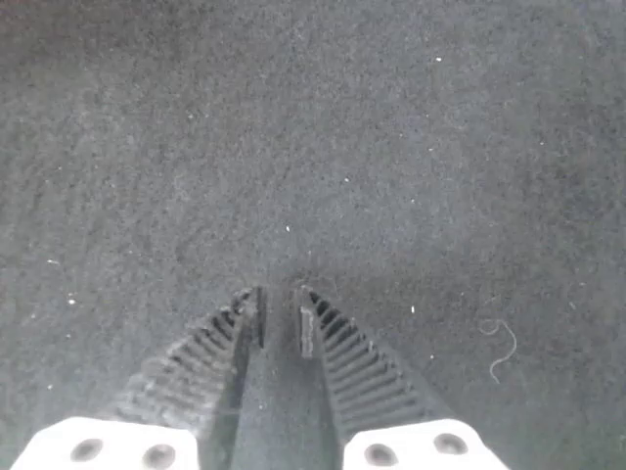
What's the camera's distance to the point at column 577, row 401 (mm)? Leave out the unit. 134
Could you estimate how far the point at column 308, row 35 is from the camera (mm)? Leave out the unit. 144
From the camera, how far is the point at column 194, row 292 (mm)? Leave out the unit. 134
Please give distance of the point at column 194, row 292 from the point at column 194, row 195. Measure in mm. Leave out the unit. 30
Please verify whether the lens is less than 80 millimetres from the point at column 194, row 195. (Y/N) N
